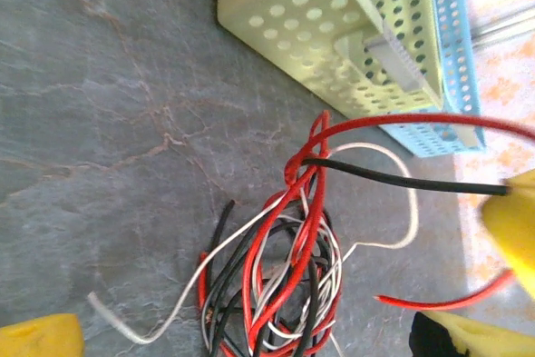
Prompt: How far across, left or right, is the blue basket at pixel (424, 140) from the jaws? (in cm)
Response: right: 21.9 cm

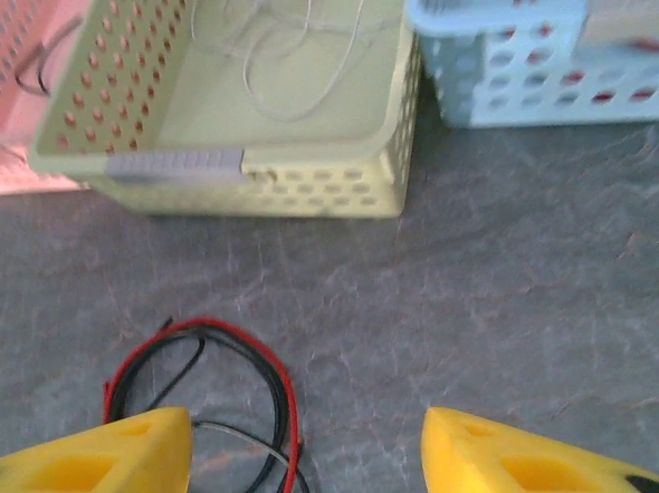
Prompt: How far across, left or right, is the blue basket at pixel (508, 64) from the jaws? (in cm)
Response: right: 8.8 cm

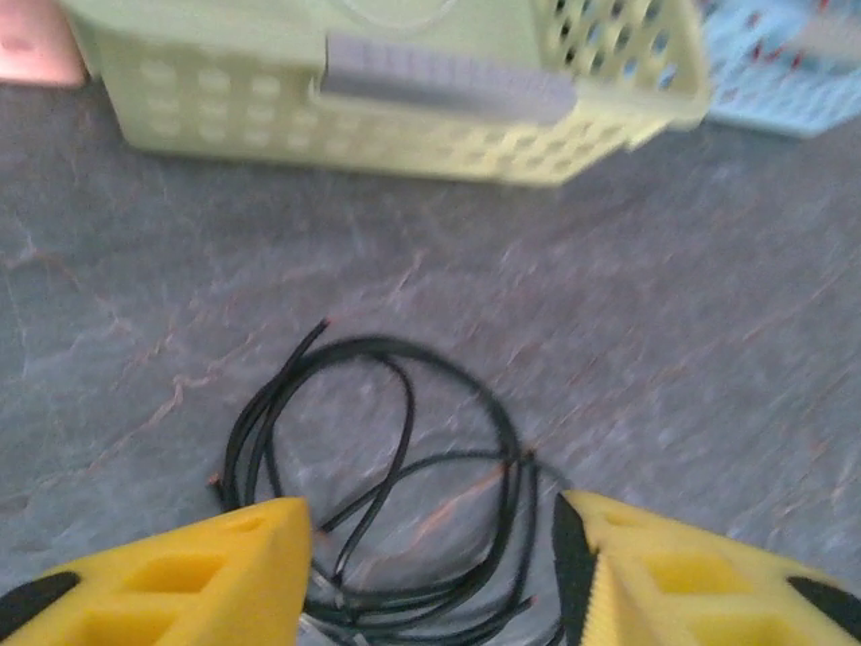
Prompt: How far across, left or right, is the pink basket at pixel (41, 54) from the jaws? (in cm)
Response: left: 12.9 cm

